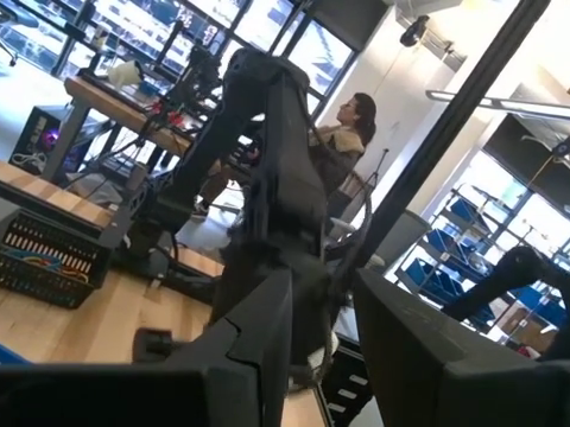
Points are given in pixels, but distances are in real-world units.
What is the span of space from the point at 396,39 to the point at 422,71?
18.76 inches

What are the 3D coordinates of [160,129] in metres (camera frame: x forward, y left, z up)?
(1.829, 0.586, 0.396)

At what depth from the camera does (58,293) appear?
1.600 ft

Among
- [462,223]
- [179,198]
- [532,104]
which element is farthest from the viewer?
[462,223]

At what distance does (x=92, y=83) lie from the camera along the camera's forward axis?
73.59 inches

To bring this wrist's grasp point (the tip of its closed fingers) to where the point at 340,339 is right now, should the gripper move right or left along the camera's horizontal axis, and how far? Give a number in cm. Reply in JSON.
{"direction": "right", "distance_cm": 10.8}

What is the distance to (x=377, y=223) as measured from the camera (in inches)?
27.70

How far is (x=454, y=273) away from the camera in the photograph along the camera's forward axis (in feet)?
14.496

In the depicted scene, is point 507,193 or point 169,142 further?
point 507,193

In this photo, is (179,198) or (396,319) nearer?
(396,319)

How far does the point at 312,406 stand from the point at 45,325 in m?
0.405

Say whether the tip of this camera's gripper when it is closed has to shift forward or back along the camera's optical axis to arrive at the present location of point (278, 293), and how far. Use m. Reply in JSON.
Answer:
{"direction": "back", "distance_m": 0.023}

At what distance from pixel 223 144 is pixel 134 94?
1758 mm

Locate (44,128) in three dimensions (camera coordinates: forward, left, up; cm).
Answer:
(227.2, 141.5, 50.0)

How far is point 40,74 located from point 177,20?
56.56 inches

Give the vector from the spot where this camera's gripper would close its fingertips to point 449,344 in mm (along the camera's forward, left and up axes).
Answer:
(-46, -16, -2)

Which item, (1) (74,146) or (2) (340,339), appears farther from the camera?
(1) (74,146)

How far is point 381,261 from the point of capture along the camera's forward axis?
2414 millimetres

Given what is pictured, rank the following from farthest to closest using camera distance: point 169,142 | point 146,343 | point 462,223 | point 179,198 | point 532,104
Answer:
point 462,223 > point 532,104 > point 169,142 > point 179,198 > point 146,343

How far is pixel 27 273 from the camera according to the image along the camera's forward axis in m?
0.468

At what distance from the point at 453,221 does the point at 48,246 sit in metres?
4.467

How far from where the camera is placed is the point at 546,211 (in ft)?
15.119

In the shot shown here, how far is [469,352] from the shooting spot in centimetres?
6.0

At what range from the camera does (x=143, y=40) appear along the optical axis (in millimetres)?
3761

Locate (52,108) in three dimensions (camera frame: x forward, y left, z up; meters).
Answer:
(2.394, 1.440, 0.652)

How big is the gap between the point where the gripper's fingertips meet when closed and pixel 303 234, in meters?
0.254

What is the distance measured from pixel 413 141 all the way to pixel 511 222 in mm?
1551
